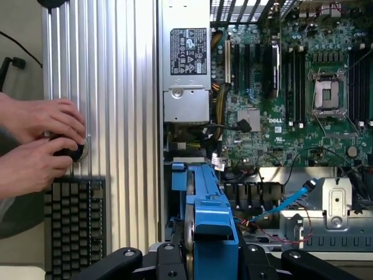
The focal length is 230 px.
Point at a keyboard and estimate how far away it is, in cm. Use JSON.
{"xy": [72, 224], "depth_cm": 46.6}
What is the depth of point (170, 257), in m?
0.092
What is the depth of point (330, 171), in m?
0.471
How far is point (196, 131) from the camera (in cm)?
44.9
